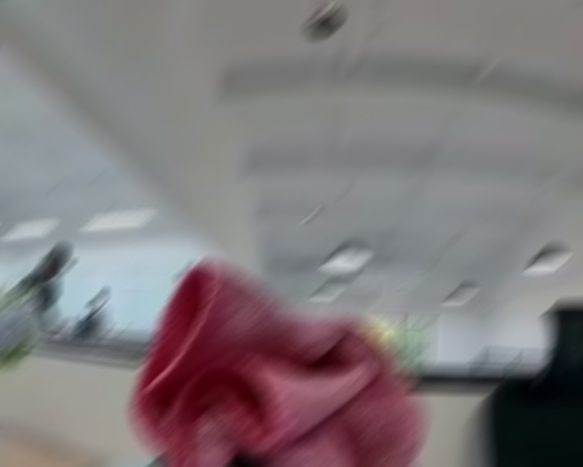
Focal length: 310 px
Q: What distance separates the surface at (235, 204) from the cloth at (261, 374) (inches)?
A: 167.1
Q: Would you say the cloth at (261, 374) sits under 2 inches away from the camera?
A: no
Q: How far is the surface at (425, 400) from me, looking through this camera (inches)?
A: 20.5
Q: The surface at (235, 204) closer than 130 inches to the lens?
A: no
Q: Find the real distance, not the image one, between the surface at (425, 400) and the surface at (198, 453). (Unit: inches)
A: 22.6
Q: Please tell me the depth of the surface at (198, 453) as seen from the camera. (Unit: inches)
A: 3.0
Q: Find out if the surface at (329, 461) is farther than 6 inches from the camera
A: no
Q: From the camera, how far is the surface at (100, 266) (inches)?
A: 202.8
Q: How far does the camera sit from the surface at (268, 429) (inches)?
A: 3.2
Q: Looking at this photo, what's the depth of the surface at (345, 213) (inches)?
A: 217.2
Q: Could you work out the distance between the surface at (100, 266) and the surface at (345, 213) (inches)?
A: 181.8
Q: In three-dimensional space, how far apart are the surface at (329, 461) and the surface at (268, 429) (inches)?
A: 1.1
